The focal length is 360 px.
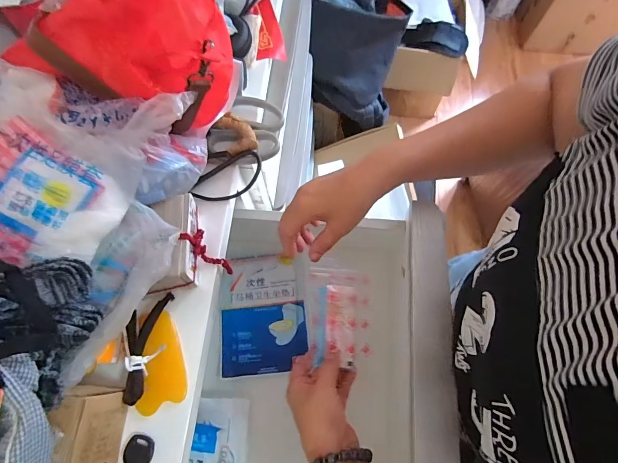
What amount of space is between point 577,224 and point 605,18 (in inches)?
72.77

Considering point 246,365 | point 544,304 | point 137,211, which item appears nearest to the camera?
point 544,304

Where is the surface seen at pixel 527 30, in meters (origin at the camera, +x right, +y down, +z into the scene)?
(0.973, -0.894, 1.614)

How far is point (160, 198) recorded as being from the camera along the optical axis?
14.04 inches

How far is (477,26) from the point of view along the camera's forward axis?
1498 millimetres

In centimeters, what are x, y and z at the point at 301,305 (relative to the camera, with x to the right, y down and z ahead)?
(-1.1, 10.9, 53.8)

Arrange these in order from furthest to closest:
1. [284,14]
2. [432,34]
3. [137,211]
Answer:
[432,34]
[284,14]
[137,211]

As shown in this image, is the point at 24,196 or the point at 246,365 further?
the point at 246,365

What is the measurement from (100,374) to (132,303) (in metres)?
0.103

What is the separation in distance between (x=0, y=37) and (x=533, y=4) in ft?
6.189

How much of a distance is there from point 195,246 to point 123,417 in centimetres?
16.8

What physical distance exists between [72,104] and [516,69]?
6.325ft

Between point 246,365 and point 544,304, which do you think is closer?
point 544,304

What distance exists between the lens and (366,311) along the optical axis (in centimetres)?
46.2

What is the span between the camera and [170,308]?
15.02 inches

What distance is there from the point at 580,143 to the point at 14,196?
1.446ft

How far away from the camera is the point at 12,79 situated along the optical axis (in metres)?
0.329

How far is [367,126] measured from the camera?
1.222 m

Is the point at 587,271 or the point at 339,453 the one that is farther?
the point at 339,453

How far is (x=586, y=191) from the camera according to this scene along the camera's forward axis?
0.243m

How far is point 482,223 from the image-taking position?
1.260m

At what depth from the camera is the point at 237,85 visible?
456mm

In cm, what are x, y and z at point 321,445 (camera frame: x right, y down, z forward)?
(1.1, 19.9, 33.7)
